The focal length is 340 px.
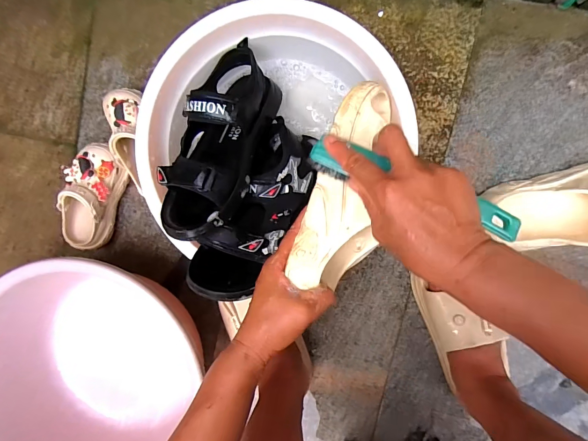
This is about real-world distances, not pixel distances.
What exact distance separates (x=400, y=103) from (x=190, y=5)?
371 mm

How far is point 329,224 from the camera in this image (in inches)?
13.77

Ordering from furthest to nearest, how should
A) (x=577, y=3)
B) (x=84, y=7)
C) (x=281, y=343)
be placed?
(x=84, y=7), (x=577, y=3), (x=281, y=343)

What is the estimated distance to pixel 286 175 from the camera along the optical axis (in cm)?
46.1

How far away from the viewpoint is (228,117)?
0.393 m

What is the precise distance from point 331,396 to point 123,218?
18.57 inches

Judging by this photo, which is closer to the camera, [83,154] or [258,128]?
[258,128]

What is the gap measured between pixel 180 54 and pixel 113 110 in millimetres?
161

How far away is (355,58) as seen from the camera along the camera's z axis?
0.412 metres

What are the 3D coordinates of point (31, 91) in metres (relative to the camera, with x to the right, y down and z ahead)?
(-0.447, -0.219, 0.573)

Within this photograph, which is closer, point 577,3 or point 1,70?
point 577,3

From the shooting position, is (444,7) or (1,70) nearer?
(444,7)

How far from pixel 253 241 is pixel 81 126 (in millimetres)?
389

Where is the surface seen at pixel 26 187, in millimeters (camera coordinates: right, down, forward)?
(-474, -59, 597)

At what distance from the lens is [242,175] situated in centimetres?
43.2

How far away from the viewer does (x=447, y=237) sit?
0.870 feet

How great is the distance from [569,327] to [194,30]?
47.7cm

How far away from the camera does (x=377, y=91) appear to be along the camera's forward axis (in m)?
0.377

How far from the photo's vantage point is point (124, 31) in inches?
21.43

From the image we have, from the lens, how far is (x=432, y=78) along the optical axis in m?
0.507

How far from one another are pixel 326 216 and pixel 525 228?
0.324 m

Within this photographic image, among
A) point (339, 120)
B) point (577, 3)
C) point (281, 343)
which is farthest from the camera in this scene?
point (577, 3)

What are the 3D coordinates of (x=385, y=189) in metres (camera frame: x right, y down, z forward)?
(0.075, -0.025, 0.273)
